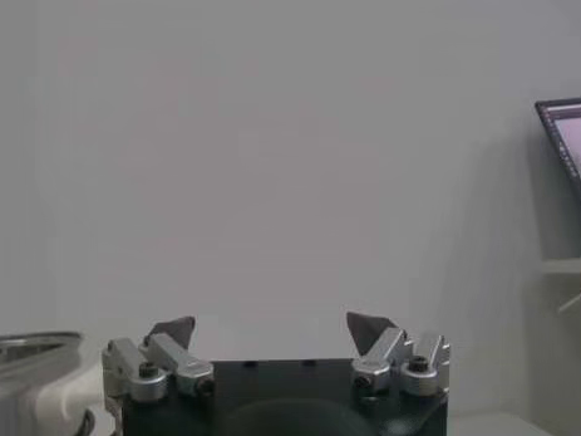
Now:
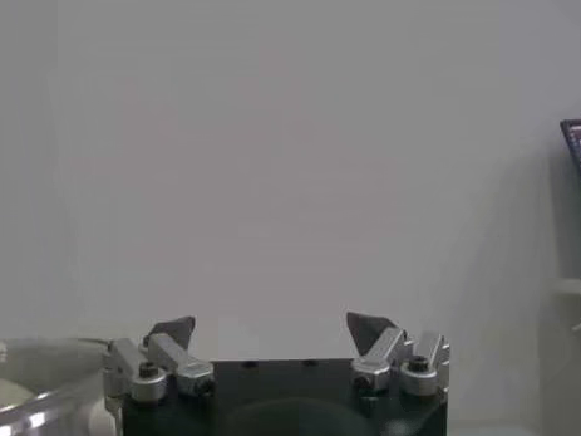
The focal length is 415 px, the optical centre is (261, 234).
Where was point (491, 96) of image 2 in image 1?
[465, 80]
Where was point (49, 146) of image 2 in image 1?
[20, 142]
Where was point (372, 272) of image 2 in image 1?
[353, 260]
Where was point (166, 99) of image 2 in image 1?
[138, 92]
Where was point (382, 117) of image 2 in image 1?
[357, 104]
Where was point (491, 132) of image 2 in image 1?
[467, 116]
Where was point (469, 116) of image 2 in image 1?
[445, 100]
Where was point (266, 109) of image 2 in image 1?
[240, 99]
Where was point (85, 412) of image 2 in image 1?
[34, 394]
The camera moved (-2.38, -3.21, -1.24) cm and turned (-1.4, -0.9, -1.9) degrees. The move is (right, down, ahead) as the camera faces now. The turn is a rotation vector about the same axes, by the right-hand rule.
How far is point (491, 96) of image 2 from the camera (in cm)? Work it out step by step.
Match in image 1: (465, 80)
Lens distortion: small
Corrected for the turn = (465, 80) rotated by (1.4, 0.9, 1.9) degrees = (480, 74)
Parallax in y = 74 - 96 = -22 px
Pixels from centre = 74 - 234 = -160 px
Depth = (focal length * move down - pixels from centre * move ahead) / parallax = (415 * (-3.21) - (-160) * (-1.24)) / (-22) = (-1332.15 - 198.4) / (-22) = -1530.55 / (-22) = 69.6 cm
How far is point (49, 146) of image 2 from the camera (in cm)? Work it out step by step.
Match in image 1: (20, 142)
Lens distortion: small
Corrected for the turn = (20, 142) rotated by (1.4, 0.9, 1.9) degrees = (31, 124)
Parallax in y = 124 - 146 = -22 px
Pixels from centre = 124 - 234 = -110 px
Depth = (focal length * move down - pixels from centre * move ahead) / parallax = (415 * (-3.21) - (-110) * (-1.24)) / (-22) = (-1332.15 - 136.4) / (-22) = -1468.55 / (-22) = 66.8 cm
